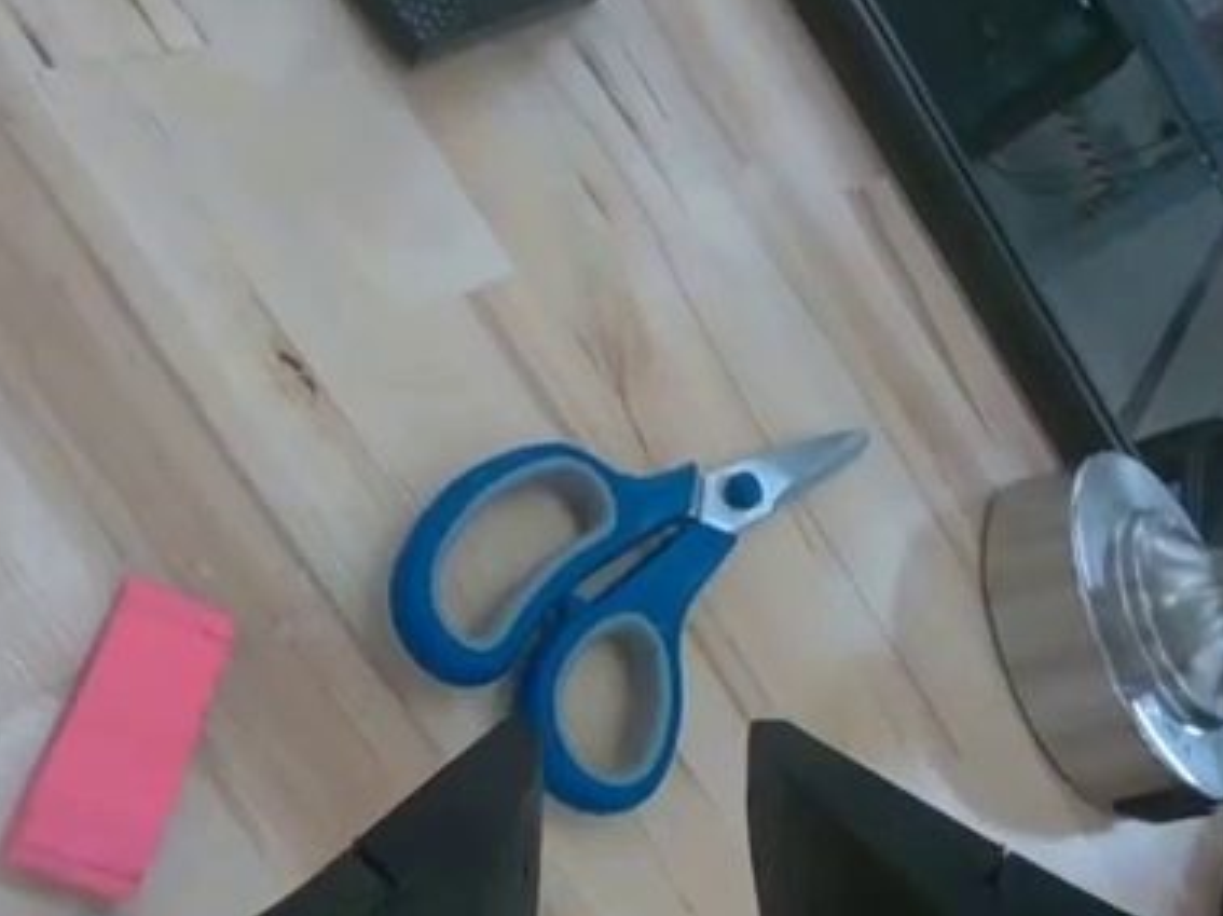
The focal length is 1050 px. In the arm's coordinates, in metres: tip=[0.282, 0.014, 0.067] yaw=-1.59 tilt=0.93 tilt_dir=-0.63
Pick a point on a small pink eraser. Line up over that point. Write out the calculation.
Small pink eraser: at (108, 778)
Where the gripper would land: (281, 832)
Error right in the picture ≈ -0.030 m
Error up in the picture ≈ 0.005 m
Picture right, in the arm's axes = (cos(yaw), sin(yaw)) = (cos(-1.59), sin(-1.59)) = (-0.019, -1.000)
Picture up, in the arm's axes = (-sin(yaw), cos(yaw)) = (1.000, -0.019)
Move = error right * picture right + error up * picture up = -0.030 * (-0.019, -1.000) + 0.005 * (1.000, -0.019) = (0.006, 0.030) m
Goal = tip + move = (0.282, 0.014) + (0.006, 0.030) = (0.288, 0.044) m
Length of the move = sqrt(0.006^2 + 0.030^2) = 0.031 m
Lined up before moving (within 0.02 m)? 0.031 >= 0.02, so no
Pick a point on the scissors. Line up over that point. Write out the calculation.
Scissors: at (684, 506)
Where the gripper would land: (281, 832)
Error right in the picture ≈ 0.092 m
Error up in the picture ≈ 0.084 m
Picture right, in the arm's axes = (cos(yaw), sin(yaw)) = (cos(-1.59), sin(-1.59)) = (-0.019, -1.000)
Picture up, in the arm's axes = (-sin(yaw), cos(yaw)) = (1.000, -0.019)
Move = error right * picture right + error up * picture up = 0.092 * (-0.019, -1.000) + 0.084 * (1.000, -0.019) = (0.082, -0.094) m
Goal = tip + move = (0.282, 0.014) + (0.082, -0.094) = (0.364, -0.080) m
Length of the move = sqrt(0.082^2 + (-0.094)^2) = 0.125 m
Lined up before moving (within 0.02 m)? 0.125 >= 0.02, so no
